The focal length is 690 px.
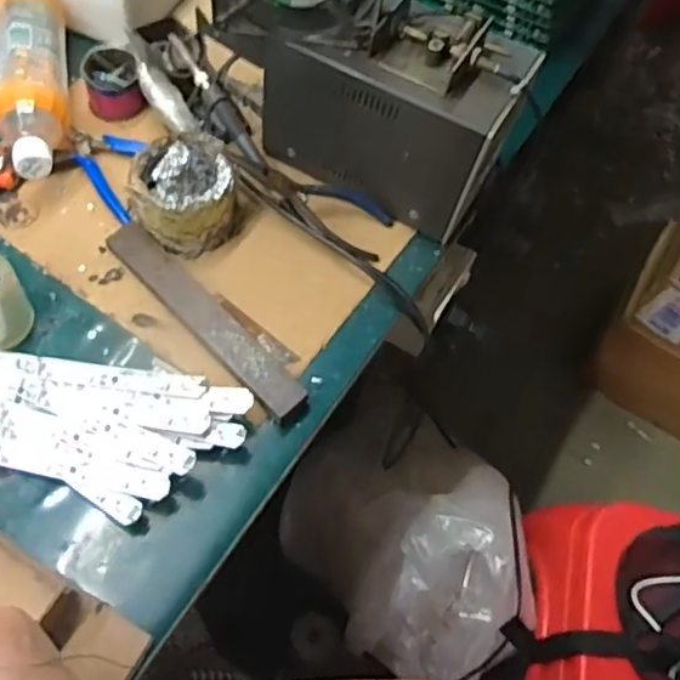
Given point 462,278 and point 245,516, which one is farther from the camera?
point 462,278

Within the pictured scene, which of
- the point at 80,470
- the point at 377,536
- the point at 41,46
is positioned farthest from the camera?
the point at 377,536

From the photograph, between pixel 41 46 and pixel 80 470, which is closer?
pixel 80 470

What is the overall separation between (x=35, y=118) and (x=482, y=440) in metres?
1.359

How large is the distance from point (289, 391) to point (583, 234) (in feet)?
4.271

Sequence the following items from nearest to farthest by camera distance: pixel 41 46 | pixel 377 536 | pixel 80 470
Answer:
pixel 80 470, pixel 41 46, pixel 377 536

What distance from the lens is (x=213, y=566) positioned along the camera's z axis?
45.7 centimetres

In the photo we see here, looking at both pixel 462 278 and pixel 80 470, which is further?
pixel 462 278

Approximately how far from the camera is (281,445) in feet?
1.630

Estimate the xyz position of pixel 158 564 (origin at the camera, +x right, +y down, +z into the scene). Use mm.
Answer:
(-123, 147, 452)

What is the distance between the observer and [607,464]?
4.244 ft

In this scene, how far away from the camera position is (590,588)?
752 millimetres

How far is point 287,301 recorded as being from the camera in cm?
55.4

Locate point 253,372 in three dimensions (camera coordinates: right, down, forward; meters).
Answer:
(-0.068, 0.023, 0.507)

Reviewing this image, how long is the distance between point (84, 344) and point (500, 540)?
1.539 ft

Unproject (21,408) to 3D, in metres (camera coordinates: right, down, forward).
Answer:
(-0.234, 0.050, 0.478)

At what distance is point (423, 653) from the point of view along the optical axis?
2.796 ft

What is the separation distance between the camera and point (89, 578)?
44.1cm

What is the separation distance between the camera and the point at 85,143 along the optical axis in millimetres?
583

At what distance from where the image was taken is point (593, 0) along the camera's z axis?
810 mm

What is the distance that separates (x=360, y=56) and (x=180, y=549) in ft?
1.212

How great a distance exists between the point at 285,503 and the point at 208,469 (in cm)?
51.5

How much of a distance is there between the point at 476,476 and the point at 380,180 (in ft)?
1.410
